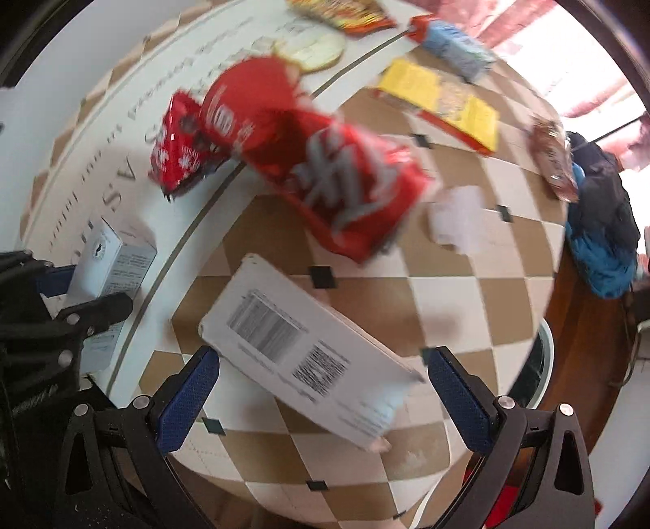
<question>For this image, determine the depth of pixel (401, 302). Tell me briefly.</question>
<answer>13.5 centimeters.</answer>
<question>I'm wondering how far pixel (401, 302) is from pixel (254, 468). Tell me briefly.</question>
<answer>Somewhere around 14.3 centimeters.</answer>
<question>Quick check: how far is pixel (526, 278) from pixel (287, 410)? Answer in a sentence.</question>
<answer>I'd say 18.7 centimeters.</answer>
<question>What's the range from the camera to pixel (526, 278)? Answer in a sentence.</question>
<answer>It's about 13.9 centimeters away.</answer>
<question>Would pixel (399, 466) be more than 30 centimeters from the camera in this shot? Write 1 for yes and 0 for no.</question>
<answer>0</answer>
